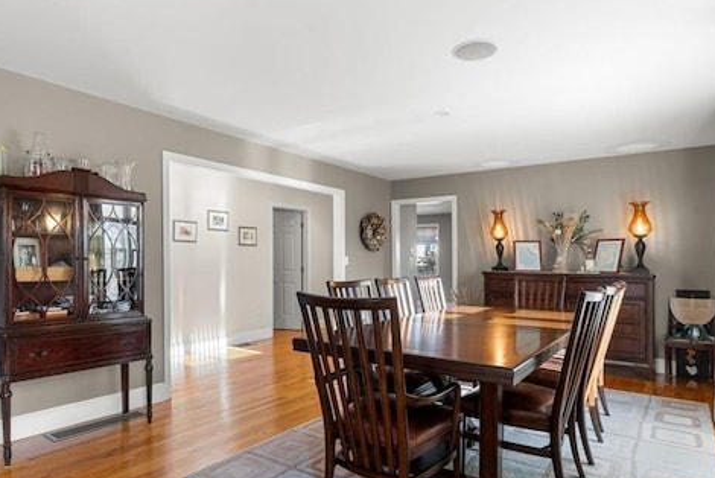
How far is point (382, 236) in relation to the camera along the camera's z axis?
6578 mm

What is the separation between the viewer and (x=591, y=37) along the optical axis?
2.55 metres

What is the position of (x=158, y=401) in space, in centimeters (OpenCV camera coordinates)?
(-154, 127, 367)

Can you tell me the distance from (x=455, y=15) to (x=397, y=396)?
1790mm

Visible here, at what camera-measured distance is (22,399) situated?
299 centimetres

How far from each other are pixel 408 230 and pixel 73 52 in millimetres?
5488

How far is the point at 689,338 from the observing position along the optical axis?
14.5 feet

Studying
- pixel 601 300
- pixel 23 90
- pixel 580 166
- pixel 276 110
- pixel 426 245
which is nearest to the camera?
pixel 601 300

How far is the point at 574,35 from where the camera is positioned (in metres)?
2.54

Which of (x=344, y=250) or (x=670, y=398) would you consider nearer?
(x=670, y=398)

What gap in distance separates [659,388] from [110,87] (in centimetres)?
500

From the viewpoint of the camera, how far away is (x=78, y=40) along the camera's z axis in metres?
2.61

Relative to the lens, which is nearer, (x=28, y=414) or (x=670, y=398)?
(x=28, y=414)

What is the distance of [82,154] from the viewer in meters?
3.37

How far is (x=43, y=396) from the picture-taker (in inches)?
122

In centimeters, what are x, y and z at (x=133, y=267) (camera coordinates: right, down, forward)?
(-158, 20, 336)

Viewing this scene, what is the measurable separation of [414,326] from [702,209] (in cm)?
377

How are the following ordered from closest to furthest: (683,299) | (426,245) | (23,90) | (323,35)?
(323,35) → (23,90) → (683,299) → (426,245)

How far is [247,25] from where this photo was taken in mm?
2444

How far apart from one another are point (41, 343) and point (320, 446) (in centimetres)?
176

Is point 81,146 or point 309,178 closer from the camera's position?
point 81,146

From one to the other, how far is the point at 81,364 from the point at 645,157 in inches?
217

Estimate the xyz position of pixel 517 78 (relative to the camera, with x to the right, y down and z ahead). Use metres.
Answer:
(1.03, -1.03, 3.13)
